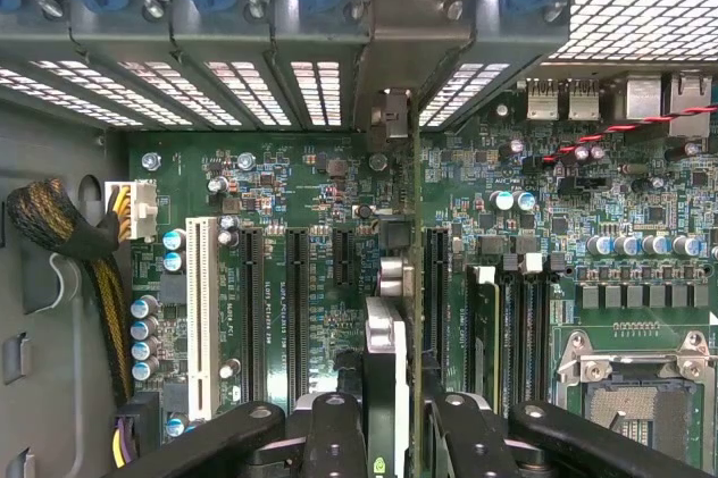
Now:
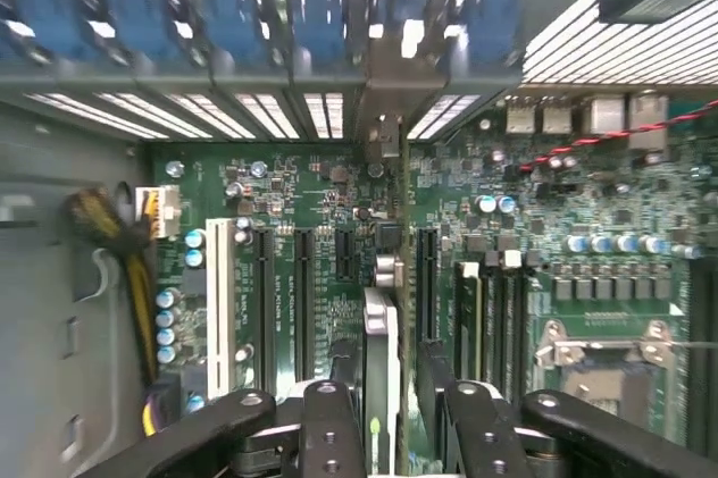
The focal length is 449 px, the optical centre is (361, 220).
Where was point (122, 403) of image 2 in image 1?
[89, 428]
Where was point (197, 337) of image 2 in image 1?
[177, 351]
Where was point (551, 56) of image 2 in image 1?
[587, 23]
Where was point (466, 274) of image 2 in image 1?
[481, 279]
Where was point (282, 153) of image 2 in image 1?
[272, 144]
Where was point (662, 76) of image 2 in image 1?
[709, 52]
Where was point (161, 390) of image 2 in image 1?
[135, 412]
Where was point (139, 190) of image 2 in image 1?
[108, 184]
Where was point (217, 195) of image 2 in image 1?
[199, 191]
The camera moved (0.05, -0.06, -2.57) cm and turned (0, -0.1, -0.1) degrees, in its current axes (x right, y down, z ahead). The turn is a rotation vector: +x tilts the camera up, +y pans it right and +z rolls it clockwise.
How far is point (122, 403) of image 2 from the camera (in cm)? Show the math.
In image 1: (89, 428)
Lens distortion: small
Corrected for the turn = (89, 428) rotated by (0, 0.1, 0.1) degrees = (90, 427)
Parallax in x = 90 - 122 = -32 px
Pixels from centre = 90 - 361 = -271 px
Depth = (focal length · move right - pixels from centre · move ahead) / parallax = (449 · 0.05 - (-271) · (-2.57)) / (-32) = (22.45 - 696.47) / (-32) = -674.02 / (-32) = 21.1 cm
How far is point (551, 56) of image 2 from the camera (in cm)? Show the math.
In image 1: (587, 23)
Lens distortion: small
Corrected for the turn = (587, 23) rotated by (0, 0.1, 0.1) degrees = (588, 23)
Parallax in x = 588 - 551 = 37 px
Pixels from centre = 588 - 361 = 227 px
Depth = (focal length · move right - pixels from centre · move ahead) / parallax = (449 · 0.05 - 227 · (-2.57)) / 37 = (22.45 - (-583.39)) / 37 = 605.84 / 37 = 16.4 cm
